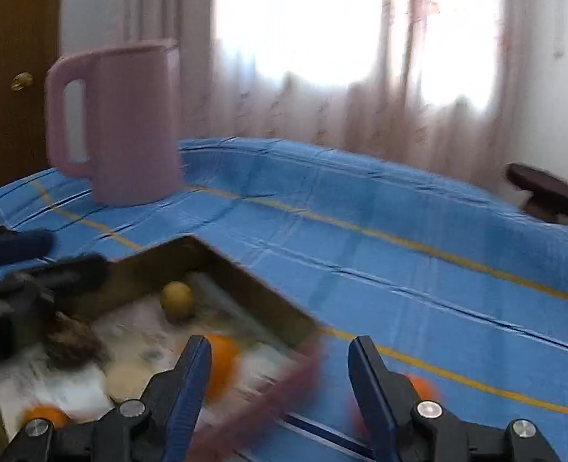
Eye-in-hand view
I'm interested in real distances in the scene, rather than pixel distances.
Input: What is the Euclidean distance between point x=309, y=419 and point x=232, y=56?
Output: It's about 107.1 centimeters.
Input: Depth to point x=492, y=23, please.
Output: 148.6 centimeters from the camera.
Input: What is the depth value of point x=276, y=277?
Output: 29.2 centimeters from the camera.
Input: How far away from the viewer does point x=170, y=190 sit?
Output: 44.8 centimeters, roughly.
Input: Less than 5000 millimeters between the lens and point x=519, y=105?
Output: Yes.
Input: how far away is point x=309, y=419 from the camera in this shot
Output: Looks like 17.1 centimeters.
